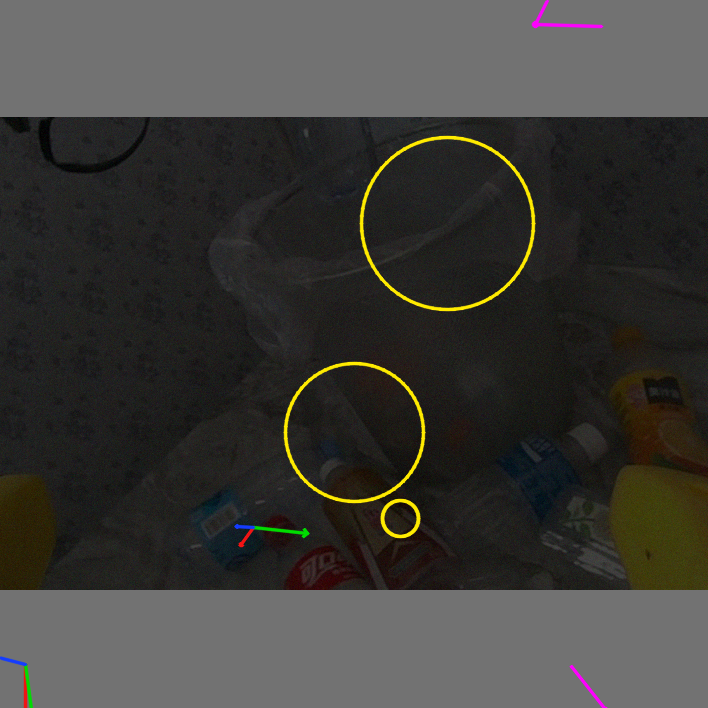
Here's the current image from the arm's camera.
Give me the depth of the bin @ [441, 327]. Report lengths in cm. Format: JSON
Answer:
{"answer_cm": 42.4}
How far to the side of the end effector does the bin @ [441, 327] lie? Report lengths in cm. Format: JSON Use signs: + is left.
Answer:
{"left_cm": -8.6}
